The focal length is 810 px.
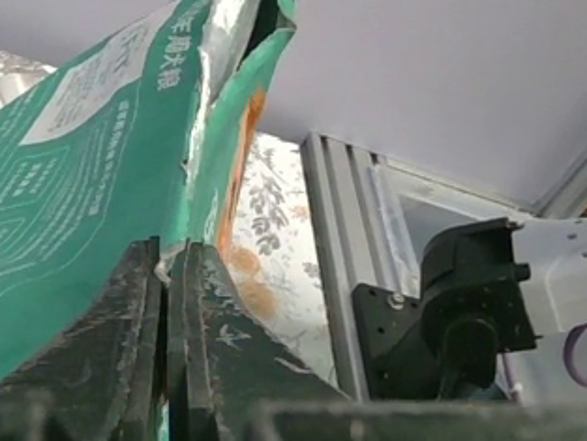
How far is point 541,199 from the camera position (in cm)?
95.7

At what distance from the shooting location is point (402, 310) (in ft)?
2.27

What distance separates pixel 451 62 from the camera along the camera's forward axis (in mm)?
824

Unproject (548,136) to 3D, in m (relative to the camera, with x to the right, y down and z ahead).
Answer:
(0.269, -0.092, 0.899)

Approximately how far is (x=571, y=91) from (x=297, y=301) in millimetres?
396

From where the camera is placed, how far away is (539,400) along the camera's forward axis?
0.71 metres

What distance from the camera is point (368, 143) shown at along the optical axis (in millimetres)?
880

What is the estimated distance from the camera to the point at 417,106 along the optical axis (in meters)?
0.85

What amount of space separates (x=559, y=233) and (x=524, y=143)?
1.226 feet

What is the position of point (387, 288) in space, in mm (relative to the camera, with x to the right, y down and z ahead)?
(79, 58, 725)

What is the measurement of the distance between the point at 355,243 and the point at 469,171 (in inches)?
8.97

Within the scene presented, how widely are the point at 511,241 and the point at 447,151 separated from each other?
347 mm

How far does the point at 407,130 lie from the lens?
34.37 inches

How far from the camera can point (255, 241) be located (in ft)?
2.28

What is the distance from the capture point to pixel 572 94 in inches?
34.13

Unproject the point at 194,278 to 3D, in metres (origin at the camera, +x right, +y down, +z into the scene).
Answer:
(-0.015, 0.009, 0.121)
